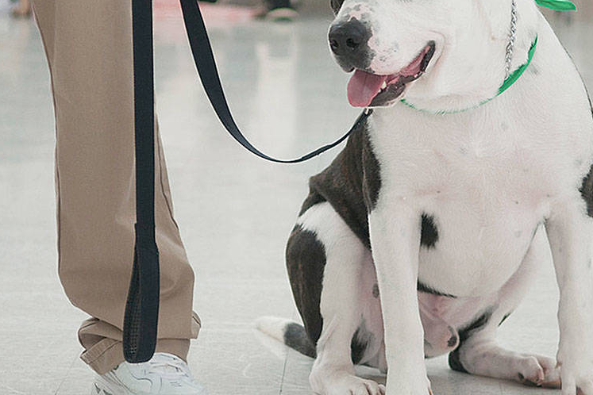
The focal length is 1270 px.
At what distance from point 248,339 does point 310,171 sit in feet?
4.40

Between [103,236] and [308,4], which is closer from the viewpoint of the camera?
[103,236]

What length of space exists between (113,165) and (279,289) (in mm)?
801

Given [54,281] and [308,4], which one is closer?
[54,281]

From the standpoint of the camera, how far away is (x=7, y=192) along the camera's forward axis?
10.5 feet

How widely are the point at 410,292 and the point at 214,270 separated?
88 cm

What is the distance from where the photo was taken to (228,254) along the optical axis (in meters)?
2.74

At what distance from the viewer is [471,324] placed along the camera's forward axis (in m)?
2.03

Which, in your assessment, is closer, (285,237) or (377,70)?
(377,70)

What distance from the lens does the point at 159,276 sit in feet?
5.93

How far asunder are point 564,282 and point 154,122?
649 mm

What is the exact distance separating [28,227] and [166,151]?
2.72 feet

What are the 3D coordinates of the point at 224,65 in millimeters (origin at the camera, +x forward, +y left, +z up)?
(5254, 300, 550)

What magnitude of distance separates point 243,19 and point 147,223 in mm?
5311

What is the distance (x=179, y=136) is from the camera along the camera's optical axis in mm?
3925

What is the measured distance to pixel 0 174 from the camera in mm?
3398

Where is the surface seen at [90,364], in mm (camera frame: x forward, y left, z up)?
(1871, 304, -246)

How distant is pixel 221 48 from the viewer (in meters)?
5.75

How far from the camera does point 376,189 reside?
5.91 feet

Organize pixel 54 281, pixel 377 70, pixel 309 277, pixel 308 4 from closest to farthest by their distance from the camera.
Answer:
1. pixel 377 70
2. pixel 309 277
3. pixel 54 281
4. pixel 308 4

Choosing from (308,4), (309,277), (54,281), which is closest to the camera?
(309,277)

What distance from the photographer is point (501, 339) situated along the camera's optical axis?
2.23m

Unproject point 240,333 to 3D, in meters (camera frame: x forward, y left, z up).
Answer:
(2.24, 0.10, -0.24)
